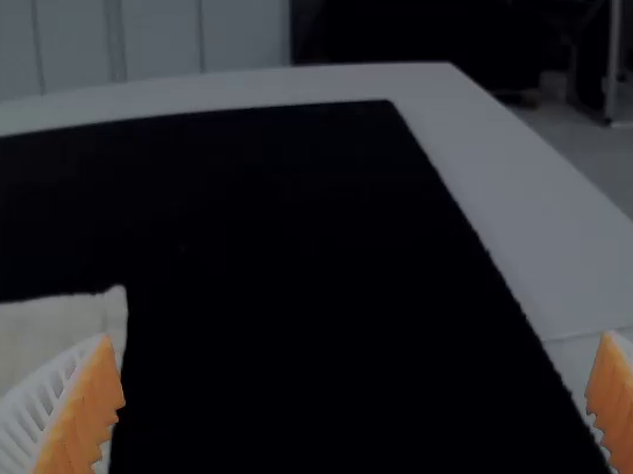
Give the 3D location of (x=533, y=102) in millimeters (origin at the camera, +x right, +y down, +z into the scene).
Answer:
(1153, -726, 3217)

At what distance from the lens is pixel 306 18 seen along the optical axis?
373.0cm

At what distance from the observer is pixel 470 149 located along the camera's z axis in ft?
2.477

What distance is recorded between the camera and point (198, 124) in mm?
809

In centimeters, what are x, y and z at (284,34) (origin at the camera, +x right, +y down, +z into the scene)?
(-18.2, -110.4, 334.6)

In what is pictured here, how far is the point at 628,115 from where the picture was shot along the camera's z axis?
312.5 centimetres

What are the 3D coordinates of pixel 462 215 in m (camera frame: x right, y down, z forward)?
(0.134, -0.020, 0.581)

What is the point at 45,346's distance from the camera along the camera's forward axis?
41.3 centimetres

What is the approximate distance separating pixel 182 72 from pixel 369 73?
2572 millimetres

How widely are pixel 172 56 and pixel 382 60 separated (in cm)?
115.6

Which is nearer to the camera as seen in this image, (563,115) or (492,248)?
(492,248)

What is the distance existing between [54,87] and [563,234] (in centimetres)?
338.1

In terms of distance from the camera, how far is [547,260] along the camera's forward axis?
53.2cm

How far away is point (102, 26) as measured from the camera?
318.7 centimetres

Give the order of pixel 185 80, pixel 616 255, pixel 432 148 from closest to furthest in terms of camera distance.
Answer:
pixel 616 255 < pixel 432 148 < pixel 185 80

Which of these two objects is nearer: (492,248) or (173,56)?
(492,248)

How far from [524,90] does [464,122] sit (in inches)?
102.50

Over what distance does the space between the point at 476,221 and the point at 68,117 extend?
2.121ft

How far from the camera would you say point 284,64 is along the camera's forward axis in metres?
3.436

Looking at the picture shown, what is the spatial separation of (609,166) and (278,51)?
1.852 meters

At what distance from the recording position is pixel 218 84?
3.347 feet

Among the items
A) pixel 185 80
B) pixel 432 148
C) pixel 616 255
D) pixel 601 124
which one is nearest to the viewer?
pixel 616 255

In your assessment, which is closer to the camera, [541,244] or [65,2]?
[541,244]
